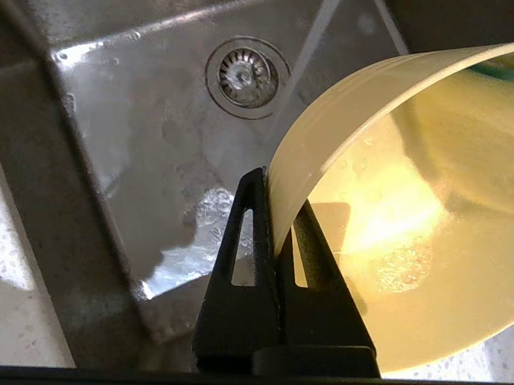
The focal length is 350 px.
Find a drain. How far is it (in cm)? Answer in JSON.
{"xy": [248, 71], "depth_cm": 47.3}
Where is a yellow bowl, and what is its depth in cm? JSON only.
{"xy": [452, 265], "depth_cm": 15.1}
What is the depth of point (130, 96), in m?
0.45
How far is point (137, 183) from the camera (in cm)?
43.4
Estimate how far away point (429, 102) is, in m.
0.14
